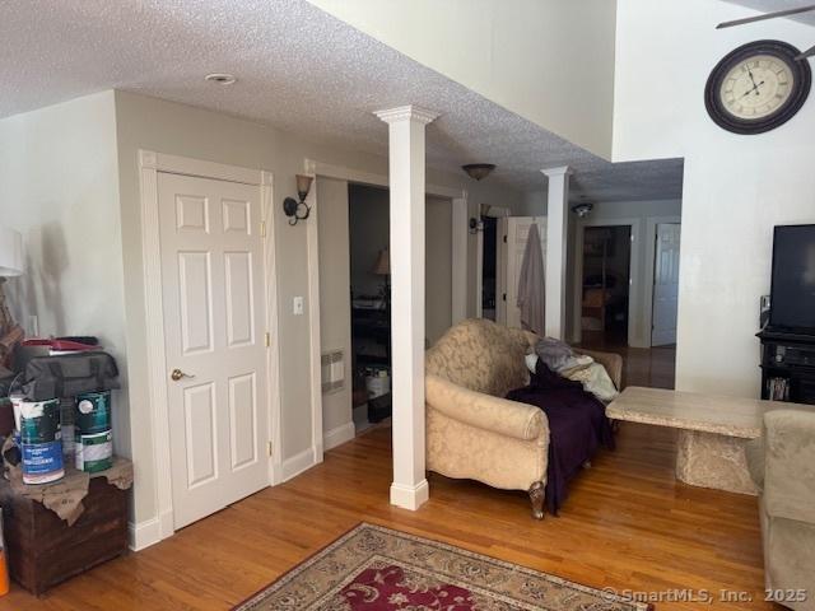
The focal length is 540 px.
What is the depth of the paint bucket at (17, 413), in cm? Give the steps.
Edges: (20, 393), (17, 432)
True span ≈ 18.2 cm
Span in pixels = √((20 - 17)² + (432 - 393)²) = 39 px
Depth = focal length × true span / span in pixels = 540 × 18.2 / 39 = 252.0 cm
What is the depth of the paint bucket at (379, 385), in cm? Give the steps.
Edges: (377, 368), (377, 397)
True span ≈ 27.3 cm
Span in pixels = 397 - 368 = 29 px
Depth = focal length × true span / span in pixels = 540 × 27.3 / 29 = 508.3 cm
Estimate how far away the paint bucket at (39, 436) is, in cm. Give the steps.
Edges: (38, 400), (44, 484)
True span ≈ 37.4 cm
Span in pixels = √((44 - 38)² + (484 - 400)²) = 84 px
Depth = focal length × true span / span in pixels = 540 × 37.4 / 84 = 240.4 cm
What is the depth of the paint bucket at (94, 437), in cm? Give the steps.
Edges: (93, 392), (95, 473)
True span ≈ 38.5 cm
Span in pixels = √((95 - 93)² + (473 - 392)²) = 81 px
Depth = focal length × true span / span in pixels = 540 × 38.5 / 81 = 256.7 cm
